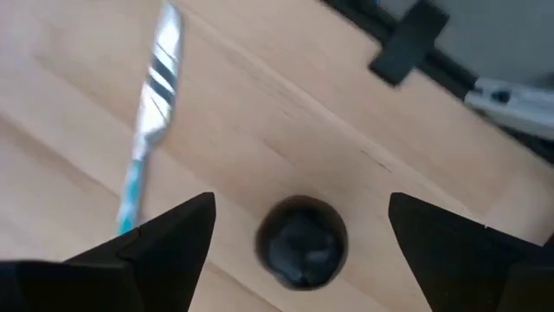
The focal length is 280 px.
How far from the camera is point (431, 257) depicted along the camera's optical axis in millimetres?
83

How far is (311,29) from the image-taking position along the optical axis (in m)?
0.196

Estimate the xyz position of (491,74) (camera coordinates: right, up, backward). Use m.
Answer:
(0.149, 0.059, -0.195)

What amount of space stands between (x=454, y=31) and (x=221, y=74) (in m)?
0.166

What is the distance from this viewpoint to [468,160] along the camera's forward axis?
19.7 centimetres

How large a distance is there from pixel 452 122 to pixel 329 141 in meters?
0.088

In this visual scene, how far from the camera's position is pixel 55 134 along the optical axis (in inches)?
7.92

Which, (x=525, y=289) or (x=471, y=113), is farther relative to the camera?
(x=471, y=113)

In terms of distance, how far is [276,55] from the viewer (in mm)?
197

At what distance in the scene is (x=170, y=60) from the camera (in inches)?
7.75

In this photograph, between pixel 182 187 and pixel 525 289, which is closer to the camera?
pixel 525 289

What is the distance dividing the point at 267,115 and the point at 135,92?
9.6cm

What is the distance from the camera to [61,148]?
0.661 ft

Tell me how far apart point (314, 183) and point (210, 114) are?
0.088 m

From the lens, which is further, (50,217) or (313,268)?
(50,217)

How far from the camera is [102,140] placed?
201 mm

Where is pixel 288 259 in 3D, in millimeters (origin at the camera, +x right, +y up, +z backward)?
(5, -57, -158)

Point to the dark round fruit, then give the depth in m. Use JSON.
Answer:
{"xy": [302, 241], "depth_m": 0.155}
